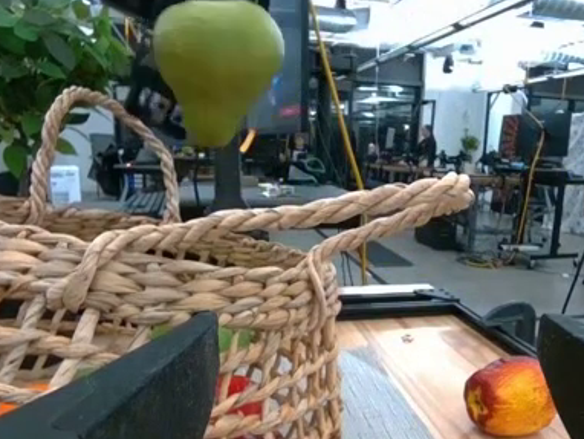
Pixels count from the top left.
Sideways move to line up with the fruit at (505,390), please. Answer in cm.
14.3cm right to line up with the fruit at (505,390).
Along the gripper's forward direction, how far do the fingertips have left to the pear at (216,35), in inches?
Roughly 9.4in ahead of the tips.
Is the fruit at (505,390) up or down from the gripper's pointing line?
In gripper coordinates, the vertical direction toward the fruit at (505,390) is down.
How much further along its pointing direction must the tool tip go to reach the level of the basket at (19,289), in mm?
The basket at (19,289) is 73mm ahead.
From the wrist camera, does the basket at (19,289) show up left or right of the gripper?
Left, judging by the image.
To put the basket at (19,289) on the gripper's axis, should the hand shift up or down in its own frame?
To aim directly at the basket at (19,289), the end effector must shift, in its own frame, down.
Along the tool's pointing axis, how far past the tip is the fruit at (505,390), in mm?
About 290mm, forward only.
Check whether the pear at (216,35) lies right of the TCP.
No
